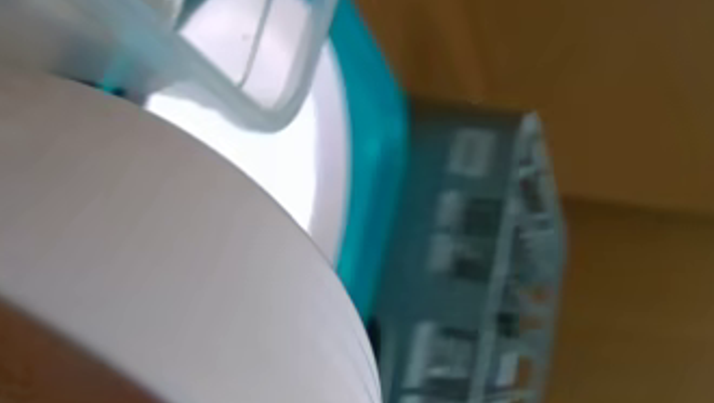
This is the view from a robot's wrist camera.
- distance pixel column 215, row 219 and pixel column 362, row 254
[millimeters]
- They're about 406 mm apart.
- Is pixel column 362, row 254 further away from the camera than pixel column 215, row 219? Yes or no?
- yes
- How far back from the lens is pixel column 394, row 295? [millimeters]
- Estimated at 504 mm.
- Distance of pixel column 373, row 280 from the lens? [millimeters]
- The depth is 503 mm.
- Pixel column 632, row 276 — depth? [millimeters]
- 1109 mm or so.
